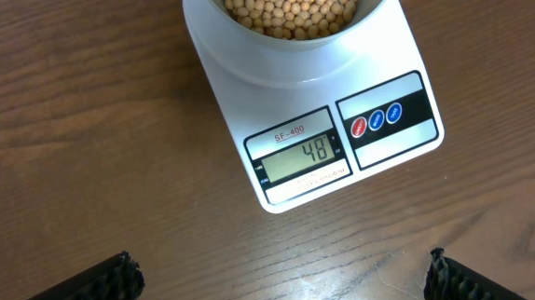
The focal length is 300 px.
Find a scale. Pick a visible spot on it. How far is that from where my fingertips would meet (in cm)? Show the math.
Where the fingertips would meet: pixel (281, 275), depth ≈ 9.5 cm
Scale: pixel (329, 106), depth ≈ 22.2 cm
Ahead = object depth - fingertip depth = 22.2 - 9.5 = 12.7 cm
Right of the fingertips ≈ 3.4 cm
Down from the fingertips ≈ -7.9 cm
Total distance = sqrt(ahead^2 + right^2 + down^2) = sqrt(12.7^2 + 3.4^2 + (-7.9)^2) = 15.3 cm
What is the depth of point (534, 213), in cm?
24.9
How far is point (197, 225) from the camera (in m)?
0.239
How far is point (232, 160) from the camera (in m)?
0.240
